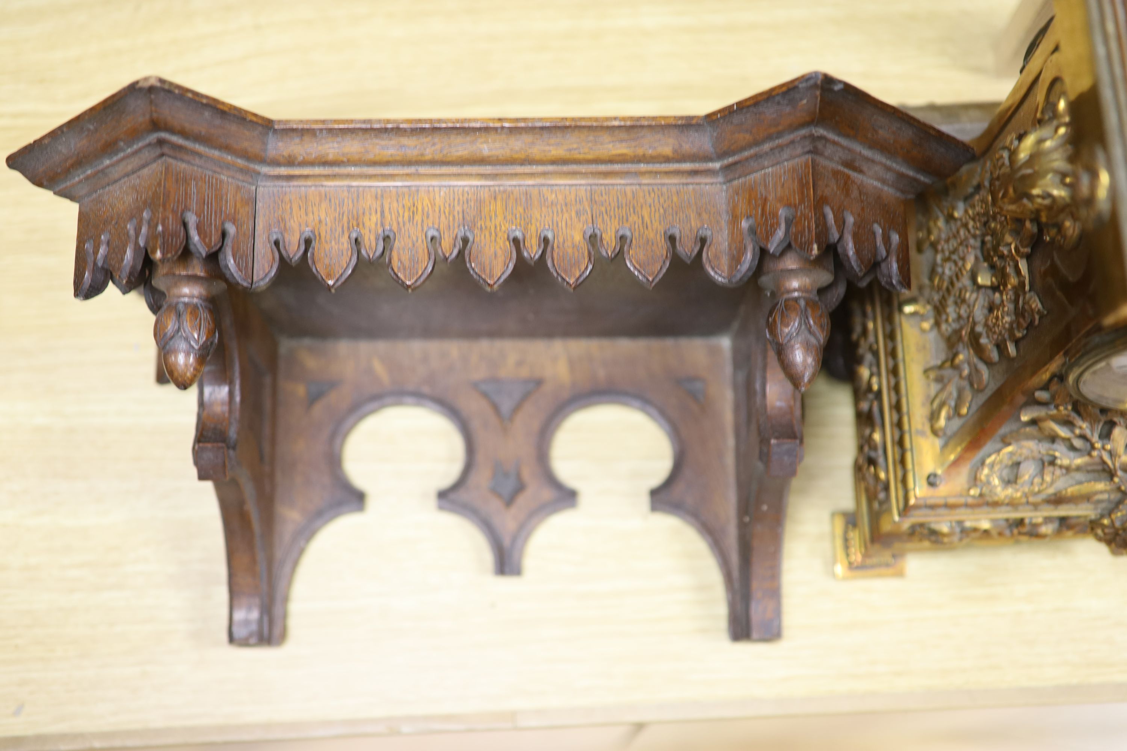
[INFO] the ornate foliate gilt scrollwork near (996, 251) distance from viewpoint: 691 mm
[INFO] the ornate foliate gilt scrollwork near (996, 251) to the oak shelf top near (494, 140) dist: 215 mm
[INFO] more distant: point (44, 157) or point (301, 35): Point (301, 35)
